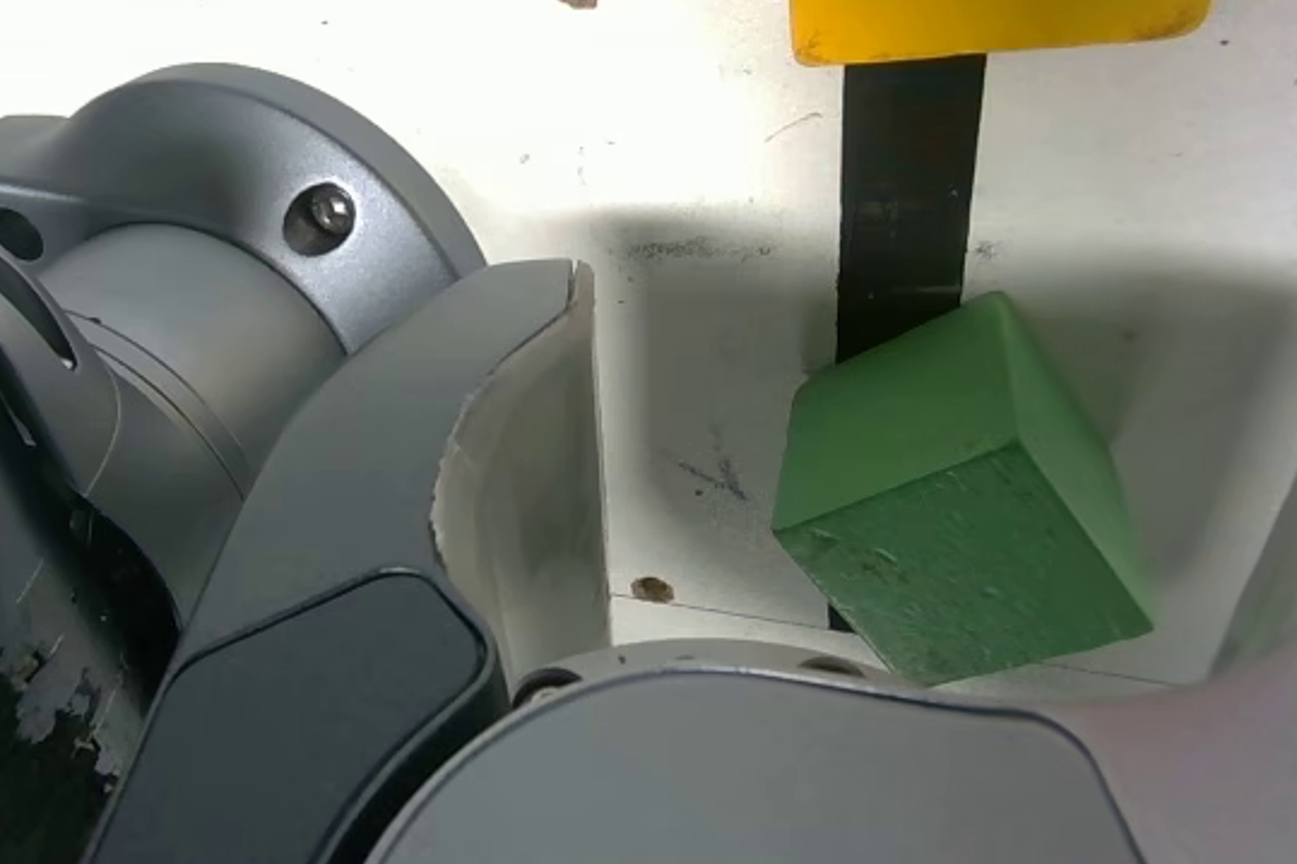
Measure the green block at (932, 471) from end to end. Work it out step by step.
Real span ≈ 5.4 cm
Opposite edges: (874, 350), (1023, 663)
Span in the image = √((1023 - 874)² + (663 - 350)²) = 347 px
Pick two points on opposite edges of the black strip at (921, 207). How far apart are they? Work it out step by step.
Real span ≈ 1.9 cm
Opposite edges: (842, 206), (967, 209)
Span in the image = √((967 - 842)² + (209 - 206)²) = 125 px
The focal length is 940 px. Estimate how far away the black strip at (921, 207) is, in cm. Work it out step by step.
Distance from the camera = focal length × real span / span in the image = 940 × 1.9 / 125 = 14.3 cm
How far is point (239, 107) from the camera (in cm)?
16.5
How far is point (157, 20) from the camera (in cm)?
17.3
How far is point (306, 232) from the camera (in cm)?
16.8
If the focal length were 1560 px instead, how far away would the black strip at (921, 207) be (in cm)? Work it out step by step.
Distance from the camera = focal length × real span / span in the image = 1560 × 1.9 / 125 = 23.7 cm
